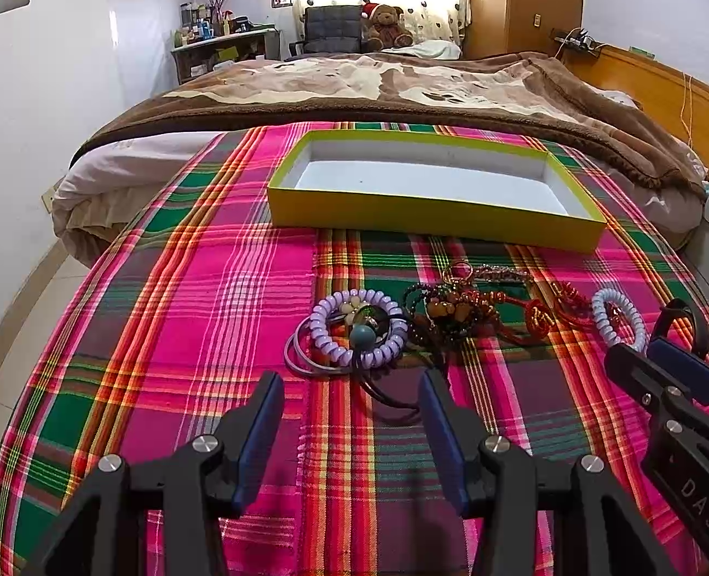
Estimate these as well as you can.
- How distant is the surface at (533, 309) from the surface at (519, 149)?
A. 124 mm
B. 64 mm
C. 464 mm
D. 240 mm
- D
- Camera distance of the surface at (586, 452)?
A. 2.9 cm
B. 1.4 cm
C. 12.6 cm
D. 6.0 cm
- C
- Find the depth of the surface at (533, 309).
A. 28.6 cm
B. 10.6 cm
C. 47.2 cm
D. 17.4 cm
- D
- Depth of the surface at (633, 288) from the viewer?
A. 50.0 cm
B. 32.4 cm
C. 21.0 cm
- C
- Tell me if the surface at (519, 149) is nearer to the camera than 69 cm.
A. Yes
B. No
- A
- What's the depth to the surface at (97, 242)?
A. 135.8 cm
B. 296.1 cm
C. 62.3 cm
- C
